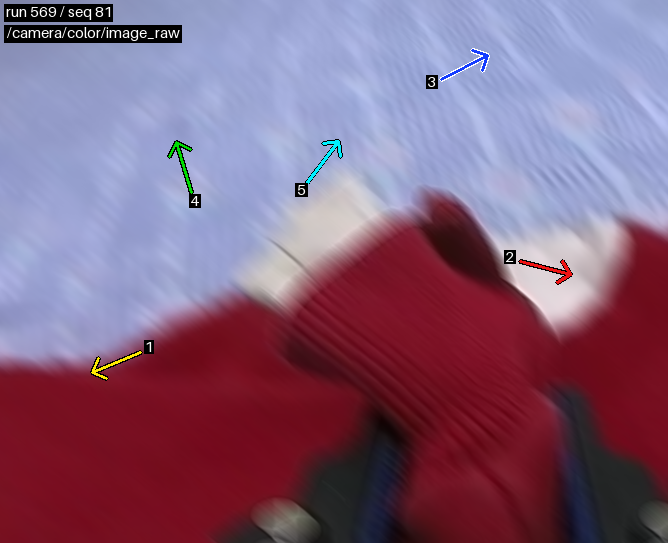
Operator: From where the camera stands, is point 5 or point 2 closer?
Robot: Point 2.
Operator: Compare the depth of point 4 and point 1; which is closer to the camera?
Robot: Point 1.
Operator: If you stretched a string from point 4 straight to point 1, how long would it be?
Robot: Roughly 19.1cm.
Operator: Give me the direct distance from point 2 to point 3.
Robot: Roughly 22.7cm.
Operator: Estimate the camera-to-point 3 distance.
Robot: Roughly 40.4cm.
